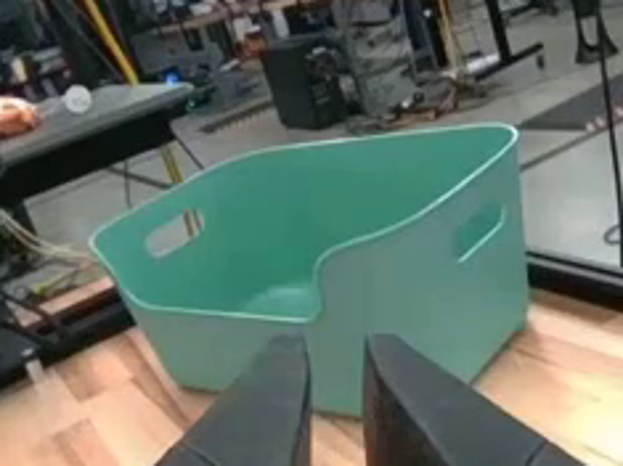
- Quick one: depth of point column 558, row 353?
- 50.4 cm.
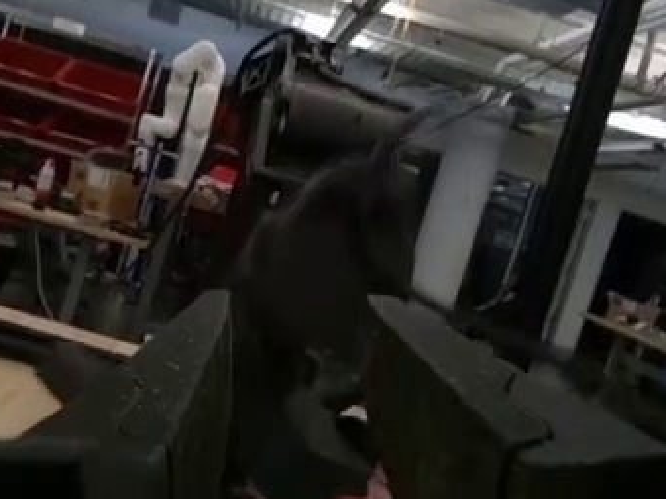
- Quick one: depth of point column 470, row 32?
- 418.1 cm.
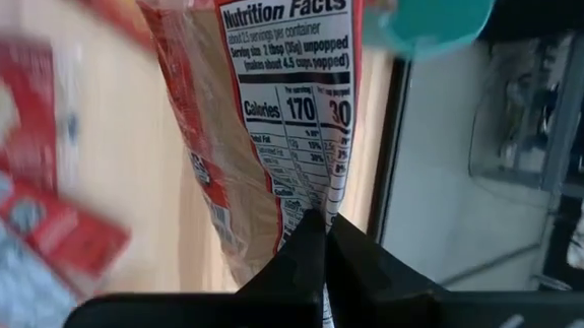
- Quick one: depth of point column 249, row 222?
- 13.3 cm.
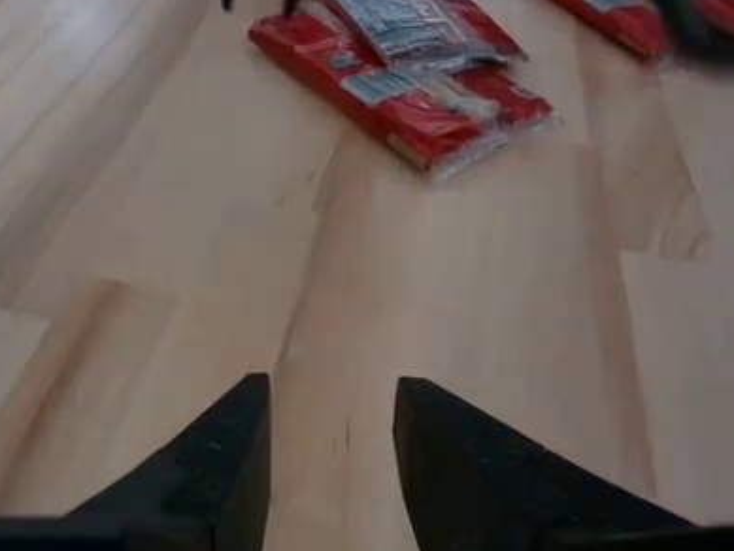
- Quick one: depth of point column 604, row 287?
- 27.6 cm.
